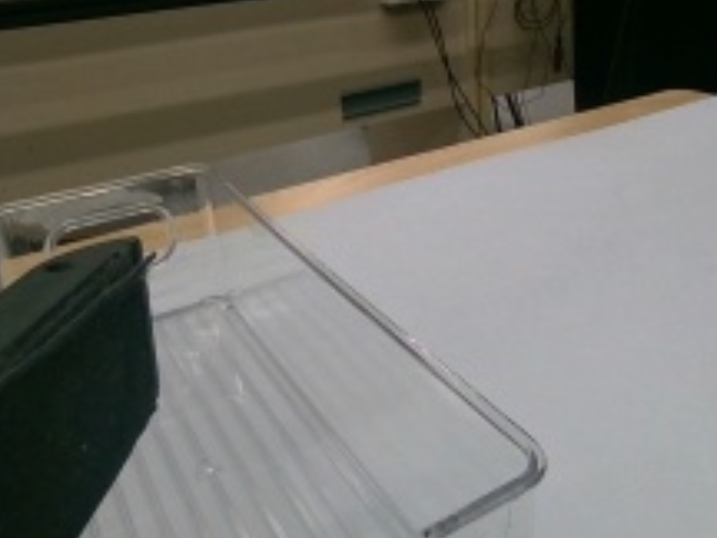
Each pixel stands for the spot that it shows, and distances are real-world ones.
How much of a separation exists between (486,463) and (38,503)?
0.13m

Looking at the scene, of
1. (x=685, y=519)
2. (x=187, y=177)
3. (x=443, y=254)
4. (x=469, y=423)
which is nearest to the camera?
(x=469, y=423)

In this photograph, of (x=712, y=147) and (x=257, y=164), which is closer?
(x=712, y=147)

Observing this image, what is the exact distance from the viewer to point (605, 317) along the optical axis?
13.21 inches

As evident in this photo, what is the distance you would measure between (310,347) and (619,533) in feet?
0.42

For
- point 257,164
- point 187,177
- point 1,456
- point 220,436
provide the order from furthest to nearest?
point 257,164, point 187,177, point 220,436, point 1,456

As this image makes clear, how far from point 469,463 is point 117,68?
54.45 inches

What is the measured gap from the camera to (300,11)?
1.52 meters

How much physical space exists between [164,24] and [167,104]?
15.8 centimetres

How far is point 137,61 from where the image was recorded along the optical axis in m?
1.42

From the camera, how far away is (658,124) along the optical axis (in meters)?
0.59

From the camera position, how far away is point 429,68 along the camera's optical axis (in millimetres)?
1728

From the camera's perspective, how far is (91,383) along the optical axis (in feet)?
0.26

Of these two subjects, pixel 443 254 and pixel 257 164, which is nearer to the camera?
pixel 443 254

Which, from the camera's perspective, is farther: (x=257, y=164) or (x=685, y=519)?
(x=257, y=164)

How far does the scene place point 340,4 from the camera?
61.38 inches

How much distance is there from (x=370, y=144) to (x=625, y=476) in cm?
221.1

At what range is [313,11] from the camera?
1536 mm

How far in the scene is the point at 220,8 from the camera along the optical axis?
1.45 metres

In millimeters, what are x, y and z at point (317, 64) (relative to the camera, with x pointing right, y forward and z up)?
(-90, 1597, 458)

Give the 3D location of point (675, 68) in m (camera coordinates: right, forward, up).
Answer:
(0.721, 1.550, 0.456)

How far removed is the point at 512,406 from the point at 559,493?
0.05 metres

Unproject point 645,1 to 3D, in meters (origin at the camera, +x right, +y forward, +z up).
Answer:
(0.620, 1.466, 0.576)
